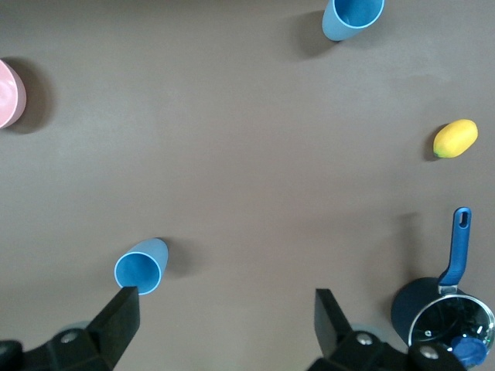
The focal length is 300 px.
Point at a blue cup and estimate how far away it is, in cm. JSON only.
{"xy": [337, 23], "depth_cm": 48.3}
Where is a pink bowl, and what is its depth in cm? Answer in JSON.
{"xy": [12, 92], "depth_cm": 53.1}
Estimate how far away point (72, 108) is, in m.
0.553
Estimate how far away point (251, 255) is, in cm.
61.6
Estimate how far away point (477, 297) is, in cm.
65.3
